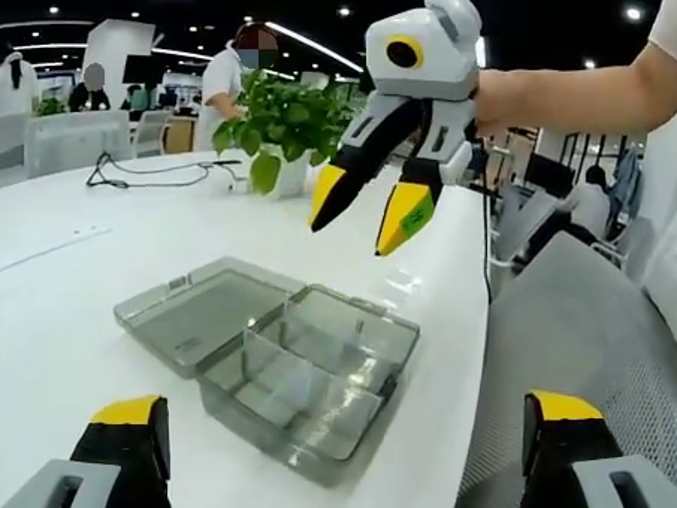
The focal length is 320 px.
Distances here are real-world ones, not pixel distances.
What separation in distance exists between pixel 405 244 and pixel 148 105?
3695 millimetres

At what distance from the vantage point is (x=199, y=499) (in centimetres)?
13.2

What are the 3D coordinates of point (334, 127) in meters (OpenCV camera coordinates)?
(-0.010, -0.280, 0.658)

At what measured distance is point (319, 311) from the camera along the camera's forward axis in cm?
30.7

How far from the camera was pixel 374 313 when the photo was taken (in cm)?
28.7

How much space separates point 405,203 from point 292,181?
0.59 m

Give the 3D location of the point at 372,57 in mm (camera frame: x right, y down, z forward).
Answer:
(24, -143, 196)

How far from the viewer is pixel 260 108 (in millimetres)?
654

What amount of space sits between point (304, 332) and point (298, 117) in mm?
498

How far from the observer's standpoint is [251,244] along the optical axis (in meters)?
0.47

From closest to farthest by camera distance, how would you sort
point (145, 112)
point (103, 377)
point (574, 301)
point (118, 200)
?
1. point (103, 377)
2. point (574, 301)
3. point (118, 200)
4. point (145, 112)

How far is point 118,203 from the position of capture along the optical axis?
0.53 m

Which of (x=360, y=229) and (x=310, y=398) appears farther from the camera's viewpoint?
(x=360, y=229)

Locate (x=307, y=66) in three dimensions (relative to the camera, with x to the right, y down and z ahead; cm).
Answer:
(-58.0, -341.9, 499.3)

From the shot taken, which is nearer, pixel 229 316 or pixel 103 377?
pixel 103 377

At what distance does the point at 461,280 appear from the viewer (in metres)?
0.50

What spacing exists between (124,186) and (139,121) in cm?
208.7

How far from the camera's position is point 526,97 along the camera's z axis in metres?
0.22

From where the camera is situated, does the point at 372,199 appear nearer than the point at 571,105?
No

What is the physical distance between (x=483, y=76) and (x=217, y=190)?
0.65 m

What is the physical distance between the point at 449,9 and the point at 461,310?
362 millimetres

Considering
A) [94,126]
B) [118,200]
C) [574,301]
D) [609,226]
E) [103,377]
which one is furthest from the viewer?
[609,226]

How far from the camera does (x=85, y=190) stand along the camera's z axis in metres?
0.57
